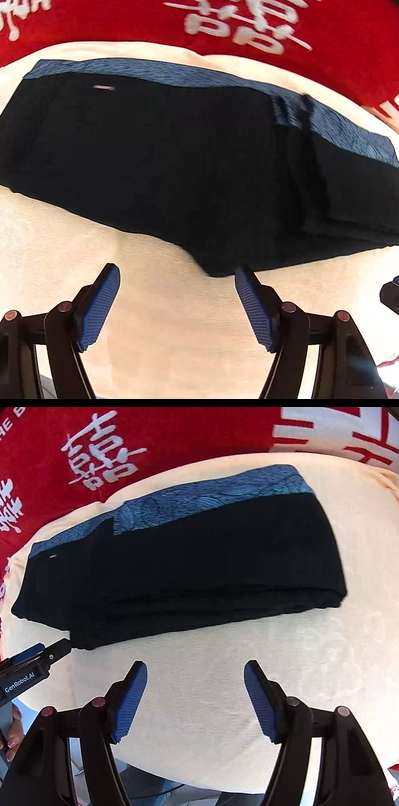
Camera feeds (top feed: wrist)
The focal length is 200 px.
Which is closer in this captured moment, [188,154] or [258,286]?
[258,286]

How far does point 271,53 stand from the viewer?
0.725 feet

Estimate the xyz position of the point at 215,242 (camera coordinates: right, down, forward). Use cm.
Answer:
(1.3, 3.5, 15.9)

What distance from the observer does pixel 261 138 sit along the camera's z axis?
0.191m

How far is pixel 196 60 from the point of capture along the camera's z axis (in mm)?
237

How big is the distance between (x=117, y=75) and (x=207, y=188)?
0.552 feet

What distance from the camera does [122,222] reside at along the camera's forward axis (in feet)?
0.507

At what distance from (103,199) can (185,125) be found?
0.105 meters

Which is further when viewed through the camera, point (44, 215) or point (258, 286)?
point (44, 215)

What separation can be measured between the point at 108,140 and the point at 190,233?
11.6cm

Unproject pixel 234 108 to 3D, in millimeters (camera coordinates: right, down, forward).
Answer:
(40, -97, 198)

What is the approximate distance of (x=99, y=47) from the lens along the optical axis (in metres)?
0.212

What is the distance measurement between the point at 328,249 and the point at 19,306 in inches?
13.32

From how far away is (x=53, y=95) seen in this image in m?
0.175

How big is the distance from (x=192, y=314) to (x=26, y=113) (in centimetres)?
30.0

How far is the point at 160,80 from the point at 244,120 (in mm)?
105

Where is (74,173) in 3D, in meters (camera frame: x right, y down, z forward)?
(-0.114, -0.026, 0.158)

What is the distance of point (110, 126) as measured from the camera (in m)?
0.176

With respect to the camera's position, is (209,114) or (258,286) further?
(209,114)

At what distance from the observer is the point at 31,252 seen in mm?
146

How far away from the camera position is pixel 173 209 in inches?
6.37
